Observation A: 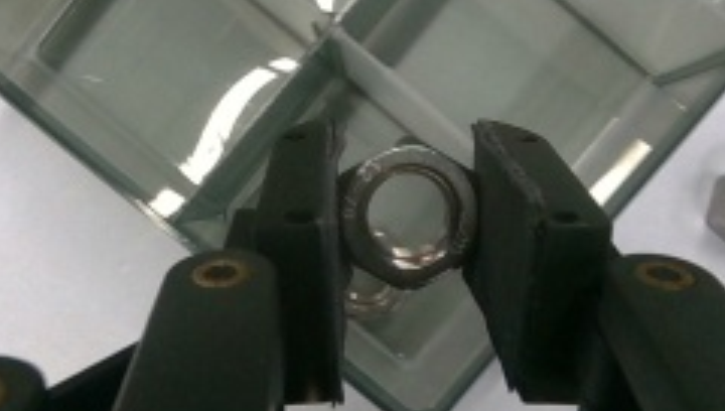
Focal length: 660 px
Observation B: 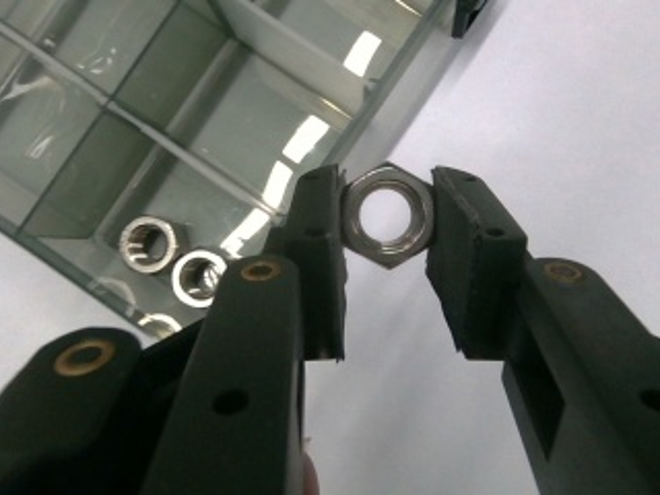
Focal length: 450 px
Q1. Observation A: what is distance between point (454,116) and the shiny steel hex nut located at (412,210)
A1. 2.6 cm

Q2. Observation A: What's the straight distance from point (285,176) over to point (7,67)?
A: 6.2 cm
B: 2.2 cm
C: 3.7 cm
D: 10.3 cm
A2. D

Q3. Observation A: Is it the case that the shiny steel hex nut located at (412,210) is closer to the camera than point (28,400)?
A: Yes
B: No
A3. B

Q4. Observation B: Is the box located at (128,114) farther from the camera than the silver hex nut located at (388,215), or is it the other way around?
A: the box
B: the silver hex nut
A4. B

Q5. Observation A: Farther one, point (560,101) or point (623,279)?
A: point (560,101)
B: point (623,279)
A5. A

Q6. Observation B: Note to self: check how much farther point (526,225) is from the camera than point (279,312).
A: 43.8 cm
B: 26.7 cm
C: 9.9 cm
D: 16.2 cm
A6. C

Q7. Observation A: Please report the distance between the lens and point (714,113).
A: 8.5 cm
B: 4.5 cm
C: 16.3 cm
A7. C

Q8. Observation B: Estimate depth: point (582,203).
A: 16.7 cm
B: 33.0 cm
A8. A

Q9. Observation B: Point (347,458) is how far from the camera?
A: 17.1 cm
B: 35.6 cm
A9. A

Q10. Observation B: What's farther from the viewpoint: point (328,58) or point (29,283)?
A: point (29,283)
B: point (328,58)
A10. A

